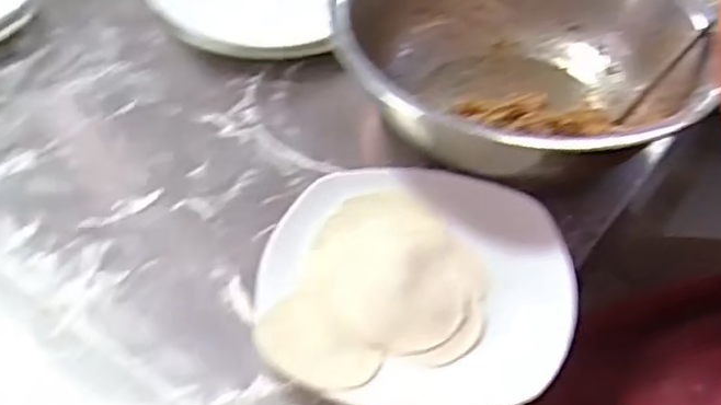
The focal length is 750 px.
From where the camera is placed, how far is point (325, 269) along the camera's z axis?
0.456 meters

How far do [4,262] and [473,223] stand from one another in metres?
0.290

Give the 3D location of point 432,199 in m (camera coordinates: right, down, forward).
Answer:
(0.049, -0.002, 0.508)

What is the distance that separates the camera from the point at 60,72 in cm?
61.8

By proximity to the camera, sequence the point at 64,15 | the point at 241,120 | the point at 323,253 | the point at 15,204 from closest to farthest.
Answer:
the point at 323,253 < the point at 15,204 < the point at 241,120 < the point at 64,15

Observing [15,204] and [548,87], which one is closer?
[15,204]

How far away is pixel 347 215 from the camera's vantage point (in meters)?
0.483

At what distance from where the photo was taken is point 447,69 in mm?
645

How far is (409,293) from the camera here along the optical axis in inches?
17.19

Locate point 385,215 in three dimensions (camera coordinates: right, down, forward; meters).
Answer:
(0.016, 0.008, 0.482)

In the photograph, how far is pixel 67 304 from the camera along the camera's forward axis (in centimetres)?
45.4

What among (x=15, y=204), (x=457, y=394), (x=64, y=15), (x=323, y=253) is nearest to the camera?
(x=457, y=394)

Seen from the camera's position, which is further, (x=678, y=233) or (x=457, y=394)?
(x=678, y=233)

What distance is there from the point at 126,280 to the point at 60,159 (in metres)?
0.133

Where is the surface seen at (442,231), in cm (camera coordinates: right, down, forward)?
(5.2, 1.8, 47.3)

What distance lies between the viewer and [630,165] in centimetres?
54.0

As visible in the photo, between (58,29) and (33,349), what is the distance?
1.039ft

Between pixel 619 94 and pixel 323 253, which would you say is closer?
pixel 323 253

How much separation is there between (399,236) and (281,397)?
0.122 meters

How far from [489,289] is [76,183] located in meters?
0.289

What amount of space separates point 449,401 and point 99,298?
21.4 cm

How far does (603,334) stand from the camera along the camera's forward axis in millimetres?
562

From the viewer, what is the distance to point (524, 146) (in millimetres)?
492
